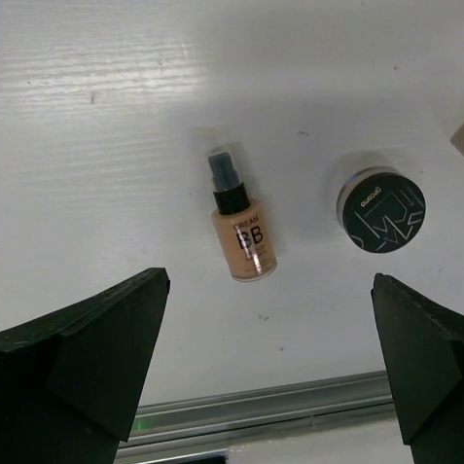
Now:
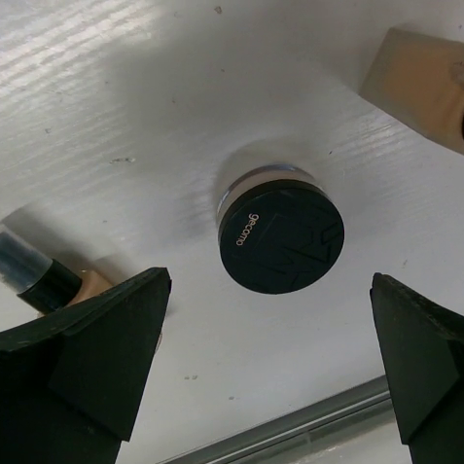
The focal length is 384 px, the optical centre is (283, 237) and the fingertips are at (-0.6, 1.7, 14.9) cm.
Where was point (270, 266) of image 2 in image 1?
[373, 228]
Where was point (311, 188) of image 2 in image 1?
[415, 184]
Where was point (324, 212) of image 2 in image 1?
[417, 200]
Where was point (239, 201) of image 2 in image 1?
[370, 179]
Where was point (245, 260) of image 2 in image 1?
[360, 219]
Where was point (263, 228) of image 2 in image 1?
[379, 200]
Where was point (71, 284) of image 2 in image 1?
[245, 201]
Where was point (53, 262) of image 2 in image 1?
[242, 183]
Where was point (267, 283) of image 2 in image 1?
[366, 241]
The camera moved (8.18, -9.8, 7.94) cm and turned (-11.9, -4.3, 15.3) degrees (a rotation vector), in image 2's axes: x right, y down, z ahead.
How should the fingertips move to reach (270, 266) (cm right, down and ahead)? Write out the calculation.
Match in image 1: (373, 228)
Lens distortion: small
With the camera's turn undone = (373, 228) rotated by (11.9, 4.3, -15.3) degrees = (390, 117)
Shift in y = 117 - 266 = -149 px
Pixels from centre = 117 - 237 = -120 px
Depth = (focal length × move down - pixels from centre × move ahead) / shift = (384 × (-9.8) - (-120) × 7.94) / (-149) = (-3763.2 - (-952.8)) / (-149) = -2810.4 / (-149) = 18.9 cm
Right of the camera = (x - centre x) × depth / focal length = (270 - 283) × 18.9 / 384 = -0.6 cm
Down from the camera = (y - centre y) × depth / focal length = (266 - 237) × 18.9 / 384 = 1.4 cm
Offset = (right, down, depth) - fingertips = (-0.6, 1.4, 18.9) - (-0.6, 1.7, 14.9) = (0.0, -0.3, 4.0) cm
Would closing now pinch that exact spot? no
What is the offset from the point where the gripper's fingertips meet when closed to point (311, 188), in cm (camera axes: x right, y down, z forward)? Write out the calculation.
Match in image 1: (415, 184)
Lens distortion: small
With the camera's turn undone = (415, 184) rotated by (11.9, 4.3, -15.3) degrees = (426, 56)
Shift in y = 56 - 188 = -132 px
Pixels from centre = 56 - 237 = -181 px
Depth = (focal length × move down - pixels from centre × move ahead) / shift = (384 × (-9.8) - (-181) × 7.94) / (-132) = (-3763.2 - (-1437.14)) / (-132) = -2326.06 / (-132) = 17.6 cm
Right of the camera = (x - centre x) × depth / focal length = (311 - 283) × 17.6 / 384 = 1.3 cm
Down from the camera = (y - centre y) × depth / focal length = (188 - 237) × 17.6 / 384 = -2.2 cm
Offset = (right, down, depth) - fingertips = (1.3, -2.2, 17.6) - (-0.6, 1.7, 14.9) = (1.9, -3.9, 2.7) cm
Would closing now pinch that exact spot? no
